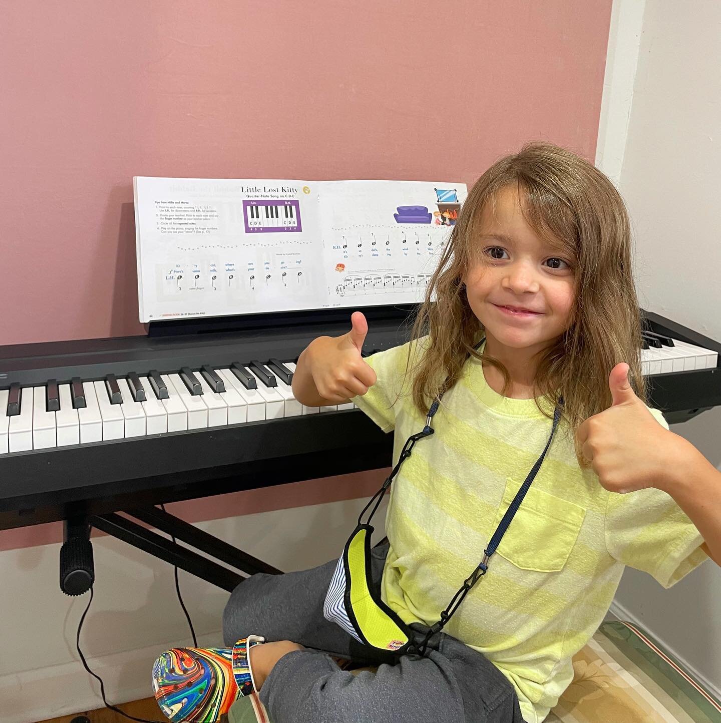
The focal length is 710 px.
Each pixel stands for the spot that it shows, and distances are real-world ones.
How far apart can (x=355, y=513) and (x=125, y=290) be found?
0.86 m

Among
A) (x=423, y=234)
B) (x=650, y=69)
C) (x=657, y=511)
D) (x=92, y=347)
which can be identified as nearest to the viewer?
(x=657, y=511)

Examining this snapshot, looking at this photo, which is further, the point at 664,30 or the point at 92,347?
the point at 664,30

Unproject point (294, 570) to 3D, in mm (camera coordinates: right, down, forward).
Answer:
(-181, 570, 1948)

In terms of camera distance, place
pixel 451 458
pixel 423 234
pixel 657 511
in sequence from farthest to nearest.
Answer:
pixel 423 234 > pixel 451 458 > pixel 657 511

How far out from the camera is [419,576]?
101cm

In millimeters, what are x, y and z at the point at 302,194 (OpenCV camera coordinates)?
(-120, -343, 1467)

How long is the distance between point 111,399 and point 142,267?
0.35m

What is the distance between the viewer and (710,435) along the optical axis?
5.66ft

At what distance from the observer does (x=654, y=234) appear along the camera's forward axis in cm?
186

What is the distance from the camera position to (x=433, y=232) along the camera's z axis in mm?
1563

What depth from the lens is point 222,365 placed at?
4.06 ft

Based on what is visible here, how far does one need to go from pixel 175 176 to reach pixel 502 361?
868 mm

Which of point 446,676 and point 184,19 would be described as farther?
point 184,19

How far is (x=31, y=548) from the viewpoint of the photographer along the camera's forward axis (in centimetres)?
158

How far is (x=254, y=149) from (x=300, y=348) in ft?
1.73

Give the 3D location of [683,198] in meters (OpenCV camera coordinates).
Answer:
(0.80, -0.40, 1.76)

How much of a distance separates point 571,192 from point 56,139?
1.02 m

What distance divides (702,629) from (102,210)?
171 centimetres

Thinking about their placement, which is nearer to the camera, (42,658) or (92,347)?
(92,347)

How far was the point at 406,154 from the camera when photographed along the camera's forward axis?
5.70 feet

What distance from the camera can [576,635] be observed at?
38.0 inches

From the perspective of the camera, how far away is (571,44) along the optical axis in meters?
1.84
